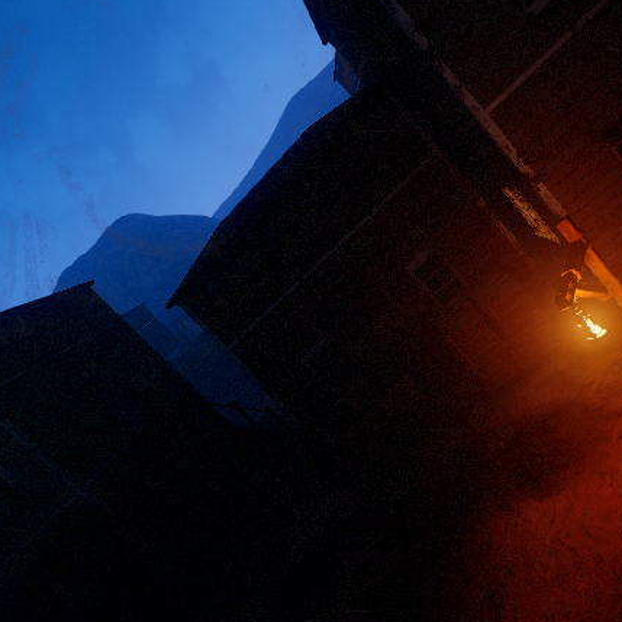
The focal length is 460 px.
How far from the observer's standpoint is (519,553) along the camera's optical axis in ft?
22.1

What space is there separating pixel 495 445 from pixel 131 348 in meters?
15.8

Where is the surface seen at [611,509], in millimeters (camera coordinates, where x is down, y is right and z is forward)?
(2777, 4172, 6222)

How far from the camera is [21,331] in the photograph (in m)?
16.2

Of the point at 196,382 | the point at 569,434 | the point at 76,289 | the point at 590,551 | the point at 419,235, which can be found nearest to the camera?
the point at 590,551

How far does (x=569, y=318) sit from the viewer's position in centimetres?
1091

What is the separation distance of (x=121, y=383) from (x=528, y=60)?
1652cm

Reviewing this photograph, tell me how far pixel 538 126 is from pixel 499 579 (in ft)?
25.3

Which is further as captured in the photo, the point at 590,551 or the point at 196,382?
the point at 196,382

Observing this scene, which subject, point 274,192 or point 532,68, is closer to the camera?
point 532,68

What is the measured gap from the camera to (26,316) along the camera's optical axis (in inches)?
664

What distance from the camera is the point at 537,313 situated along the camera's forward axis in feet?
33.8

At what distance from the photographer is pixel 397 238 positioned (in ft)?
40.6

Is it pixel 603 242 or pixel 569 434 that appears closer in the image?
pixel 569 434

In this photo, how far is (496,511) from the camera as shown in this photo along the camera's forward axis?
306 inches

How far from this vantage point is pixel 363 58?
15374mm

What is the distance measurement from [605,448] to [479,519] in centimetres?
239

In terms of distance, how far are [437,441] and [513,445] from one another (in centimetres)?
245

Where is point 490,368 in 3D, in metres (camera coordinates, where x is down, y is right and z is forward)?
(1.39, 4.21, 10.74)

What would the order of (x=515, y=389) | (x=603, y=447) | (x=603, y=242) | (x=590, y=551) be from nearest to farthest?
(x=590, y=551) < (x=603, y=447) < (x=603, y=242) < (x=515, y=389)

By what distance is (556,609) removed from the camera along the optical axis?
5.63 meters

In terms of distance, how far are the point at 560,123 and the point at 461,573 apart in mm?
7997

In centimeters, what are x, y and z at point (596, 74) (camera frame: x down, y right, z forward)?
(-407, 497, 832)
